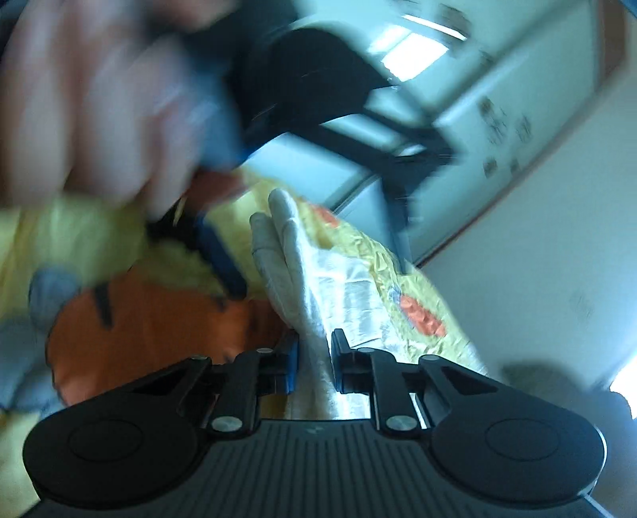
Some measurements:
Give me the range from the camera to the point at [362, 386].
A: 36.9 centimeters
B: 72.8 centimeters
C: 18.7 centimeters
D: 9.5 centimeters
D: 9.5 centimeters
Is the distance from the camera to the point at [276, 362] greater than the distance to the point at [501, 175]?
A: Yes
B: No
B: No
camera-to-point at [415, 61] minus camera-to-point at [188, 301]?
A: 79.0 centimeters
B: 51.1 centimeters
B: 51.1 centimeters
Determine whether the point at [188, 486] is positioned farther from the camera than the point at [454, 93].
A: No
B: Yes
A: No
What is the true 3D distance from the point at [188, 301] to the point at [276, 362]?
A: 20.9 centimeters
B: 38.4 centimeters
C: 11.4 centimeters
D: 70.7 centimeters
C: 11.4 centimeters
